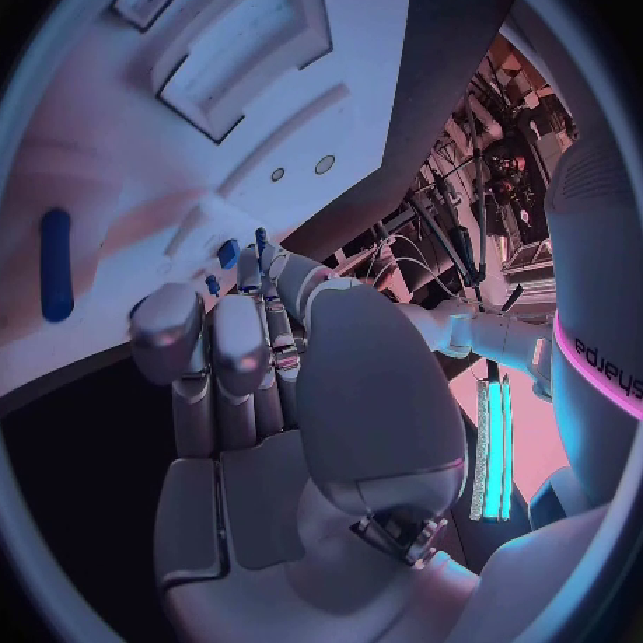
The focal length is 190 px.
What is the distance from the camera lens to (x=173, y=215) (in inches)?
4.00

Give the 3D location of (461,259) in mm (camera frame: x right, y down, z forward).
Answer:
(550, -191, 608)

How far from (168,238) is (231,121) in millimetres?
101

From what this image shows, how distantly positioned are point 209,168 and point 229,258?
0.089m

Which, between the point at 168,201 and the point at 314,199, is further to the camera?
the point at 314,199

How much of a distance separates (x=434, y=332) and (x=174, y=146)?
45.2 centimetres

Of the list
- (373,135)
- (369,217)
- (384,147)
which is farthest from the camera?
(369,217)

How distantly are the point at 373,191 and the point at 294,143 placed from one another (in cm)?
26.1

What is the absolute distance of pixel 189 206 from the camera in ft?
0.354

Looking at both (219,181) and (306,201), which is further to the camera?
(306,201)

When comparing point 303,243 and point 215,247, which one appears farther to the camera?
point 303,243

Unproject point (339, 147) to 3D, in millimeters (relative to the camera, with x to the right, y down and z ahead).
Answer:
(18, -133, 151)

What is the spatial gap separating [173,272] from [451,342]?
1.772ft

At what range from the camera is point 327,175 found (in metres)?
0.183

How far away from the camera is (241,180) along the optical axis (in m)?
0.117

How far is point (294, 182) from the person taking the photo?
0.160 meters

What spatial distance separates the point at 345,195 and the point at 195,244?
0.225 meters

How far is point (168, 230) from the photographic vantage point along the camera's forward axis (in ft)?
0.361

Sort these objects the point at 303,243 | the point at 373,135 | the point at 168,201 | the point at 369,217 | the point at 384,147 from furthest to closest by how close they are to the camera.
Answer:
the point at 369,217 > the point at 303,243 > the point at 384,147 > the point at 373,135 > the point at 168,201

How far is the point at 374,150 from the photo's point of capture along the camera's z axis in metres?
0.189

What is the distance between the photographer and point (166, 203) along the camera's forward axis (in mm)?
90

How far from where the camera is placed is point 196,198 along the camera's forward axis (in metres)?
0.107

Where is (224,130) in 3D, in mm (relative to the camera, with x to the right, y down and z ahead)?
(-45, -71, 64)
